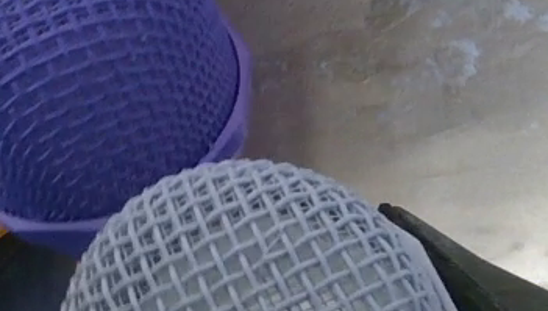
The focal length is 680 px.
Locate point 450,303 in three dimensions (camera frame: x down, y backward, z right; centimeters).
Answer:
(2.0, -9.3, 2.4)

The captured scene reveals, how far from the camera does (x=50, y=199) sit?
0.090 meters

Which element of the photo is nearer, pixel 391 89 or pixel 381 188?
pixel 391 89

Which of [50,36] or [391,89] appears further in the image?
[391,89]

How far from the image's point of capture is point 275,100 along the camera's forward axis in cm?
14.5

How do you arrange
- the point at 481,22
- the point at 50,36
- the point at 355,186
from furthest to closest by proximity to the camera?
the point at 355,186
the point at 481,22
the point at 50,36

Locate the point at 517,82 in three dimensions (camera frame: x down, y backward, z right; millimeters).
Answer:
(-15, -138, 48)

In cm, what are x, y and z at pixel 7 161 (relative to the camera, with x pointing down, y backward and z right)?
(0.1, -8.7, -3.5)

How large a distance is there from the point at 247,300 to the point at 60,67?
0.037 meters

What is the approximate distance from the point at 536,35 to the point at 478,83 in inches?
0.60

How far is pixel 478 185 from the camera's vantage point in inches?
6.58

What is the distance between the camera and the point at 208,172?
9.0cm

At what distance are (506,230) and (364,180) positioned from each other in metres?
0.045

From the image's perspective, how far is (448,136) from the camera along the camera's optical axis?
15.3 centimetres

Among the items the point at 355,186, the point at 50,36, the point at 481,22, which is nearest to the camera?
the point at 50,36

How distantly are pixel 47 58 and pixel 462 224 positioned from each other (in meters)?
0.130

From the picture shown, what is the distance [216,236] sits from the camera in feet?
0.282

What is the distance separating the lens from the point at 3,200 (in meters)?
0.091

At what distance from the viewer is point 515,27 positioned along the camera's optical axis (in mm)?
127

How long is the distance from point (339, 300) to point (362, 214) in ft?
0.039

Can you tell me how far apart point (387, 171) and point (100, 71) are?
0.095 meters

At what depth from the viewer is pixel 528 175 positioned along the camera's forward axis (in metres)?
0.164

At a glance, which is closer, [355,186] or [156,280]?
[156,280]
